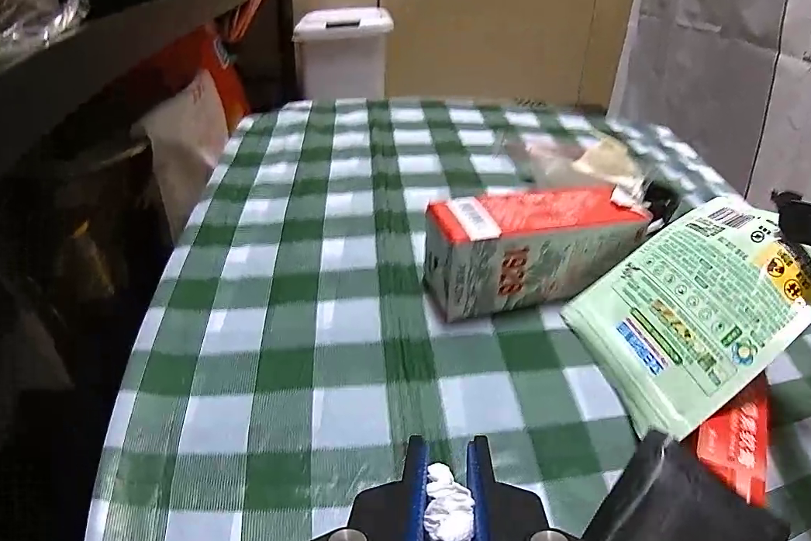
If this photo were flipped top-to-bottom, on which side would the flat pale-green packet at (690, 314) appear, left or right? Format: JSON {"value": "right"}
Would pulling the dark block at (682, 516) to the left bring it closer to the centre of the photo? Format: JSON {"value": "yes"}
